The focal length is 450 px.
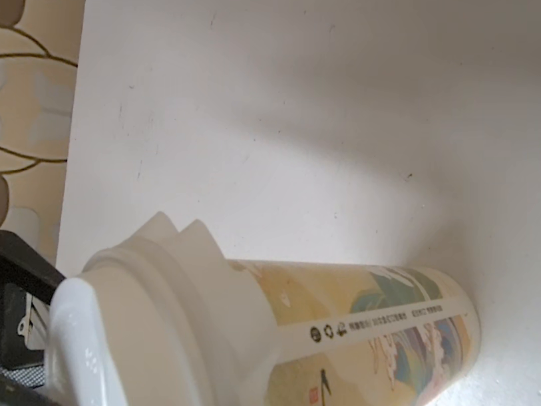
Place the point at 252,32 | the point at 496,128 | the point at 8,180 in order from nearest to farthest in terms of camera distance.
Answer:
1. the point at 496,128
2. the point at 252,32
3. the point at 8,180

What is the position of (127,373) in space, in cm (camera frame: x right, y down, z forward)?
(-3.1, 3.5, 9.4)

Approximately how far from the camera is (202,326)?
0.099 m

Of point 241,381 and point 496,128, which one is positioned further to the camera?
point 496,128

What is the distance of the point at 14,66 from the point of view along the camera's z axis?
63.4 centimetres

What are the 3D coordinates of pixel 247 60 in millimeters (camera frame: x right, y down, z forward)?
(-18, -97, 336)

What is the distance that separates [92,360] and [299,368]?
0.055m

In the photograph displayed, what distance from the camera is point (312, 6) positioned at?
11.62 inches

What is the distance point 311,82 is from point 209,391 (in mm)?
230

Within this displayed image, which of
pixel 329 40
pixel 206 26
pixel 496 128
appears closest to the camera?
pixel 496 128

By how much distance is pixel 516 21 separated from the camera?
212 millimetres

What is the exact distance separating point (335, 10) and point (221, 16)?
0.113 m

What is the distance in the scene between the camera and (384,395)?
0.461ft

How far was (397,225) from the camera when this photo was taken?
0.810 ft

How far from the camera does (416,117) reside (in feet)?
0.795

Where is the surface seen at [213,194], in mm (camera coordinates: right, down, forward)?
(-46, -5, 359)

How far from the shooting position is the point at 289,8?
30.9 centimetres

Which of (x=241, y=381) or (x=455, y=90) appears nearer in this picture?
(x=241, y=381)

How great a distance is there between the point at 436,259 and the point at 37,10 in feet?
2.098

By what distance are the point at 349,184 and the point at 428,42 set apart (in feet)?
0.266

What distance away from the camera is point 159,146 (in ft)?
1.364

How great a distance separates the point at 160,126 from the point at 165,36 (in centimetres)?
7.5

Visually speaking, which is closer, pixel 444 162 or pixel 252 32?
pixel 444 162
